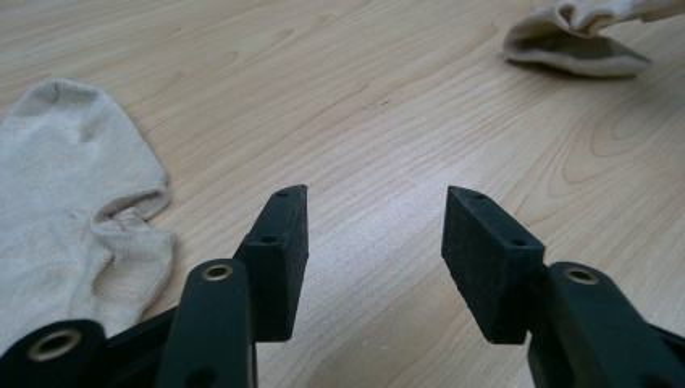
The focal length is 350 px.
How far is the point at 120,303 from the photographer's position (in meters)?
0.14

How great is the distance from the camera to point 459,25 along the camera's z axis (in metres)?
0.28

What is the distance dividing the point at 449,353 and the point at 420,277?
32 millimetres

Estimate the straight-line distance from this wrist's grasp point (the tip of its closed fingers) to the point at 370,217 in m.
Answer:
0.06

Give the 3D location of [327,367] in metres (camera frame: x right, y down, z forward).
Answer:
(-0.006, 0.065, 0.131)

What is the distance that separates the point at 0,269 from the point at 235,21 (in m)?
0.23

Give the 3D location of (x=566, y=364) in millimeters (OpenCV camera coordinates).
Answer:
(39, 30, 61)

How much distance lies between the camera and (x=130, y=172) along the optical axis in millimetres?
186

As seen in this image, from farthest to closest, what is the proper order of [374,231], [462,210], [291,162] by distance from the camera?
[291,162], [374,231], [462,210]

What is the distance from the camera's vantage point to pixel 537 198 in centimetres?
17.7

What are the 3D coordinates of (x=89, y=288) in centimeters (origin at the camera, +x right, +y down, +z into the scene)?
(-10.2, 3.8, 14.0)

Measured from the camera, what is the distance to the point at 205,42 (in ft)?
0.89

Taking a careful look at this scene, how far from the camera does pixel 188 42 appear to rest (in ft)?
0.89

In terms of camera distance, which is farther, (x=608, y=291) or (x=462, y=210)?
(x=462, y=210)

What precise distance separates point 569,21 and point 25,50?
388 millimetres

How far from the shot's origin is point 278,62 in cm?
25.3

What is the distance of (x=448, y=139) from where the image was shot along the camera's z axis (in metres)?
0.20

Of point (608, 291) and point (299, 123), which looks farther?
point (299, 123)

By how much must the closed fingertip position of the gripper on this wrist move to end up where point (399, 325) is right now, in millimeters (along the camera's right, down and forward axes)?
(13, 45, 27)

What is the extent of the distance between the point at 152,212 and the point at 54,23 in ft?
0.80

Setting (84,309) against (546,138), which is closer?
(84,309)

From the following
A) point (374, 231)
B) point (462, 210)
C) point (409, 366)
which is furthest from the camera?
point (374, 231)

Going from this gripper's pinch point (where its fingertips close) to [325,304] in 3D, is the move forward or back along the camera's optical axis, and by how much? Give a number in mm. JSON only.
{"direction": "forward", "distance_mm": 33}

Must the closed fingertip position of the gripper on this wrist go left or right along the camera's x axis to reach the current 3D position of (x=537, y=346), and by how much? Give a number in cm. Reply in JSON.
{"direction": "right", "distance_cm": 2.9}

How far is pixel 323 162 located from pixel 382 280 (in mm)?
74

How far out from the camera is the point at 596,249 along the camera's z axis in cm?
15.9

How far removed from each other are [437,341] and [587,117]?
0.17 metres
